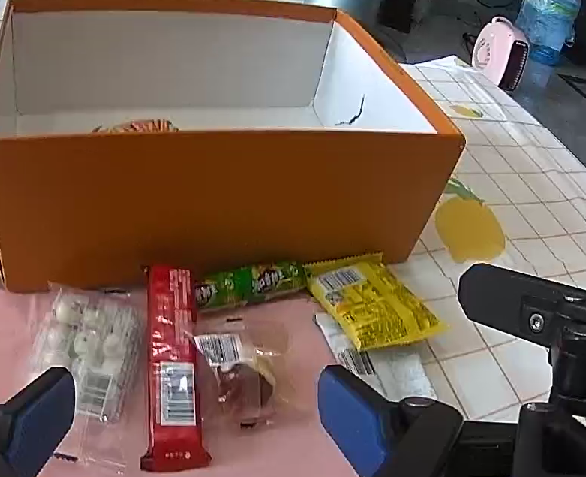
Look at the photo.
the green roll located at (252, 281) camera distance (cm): 34.8
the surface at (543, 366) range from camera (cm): 38.5
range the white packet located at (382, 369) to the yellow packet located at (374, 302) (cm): 4.7
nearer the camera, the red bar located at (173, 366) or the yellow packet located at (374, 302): red bar
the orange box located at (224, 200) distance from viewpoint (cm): 31.9
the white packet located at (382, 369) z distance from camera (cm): 33.4
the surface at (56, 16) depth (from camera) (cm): 39.6
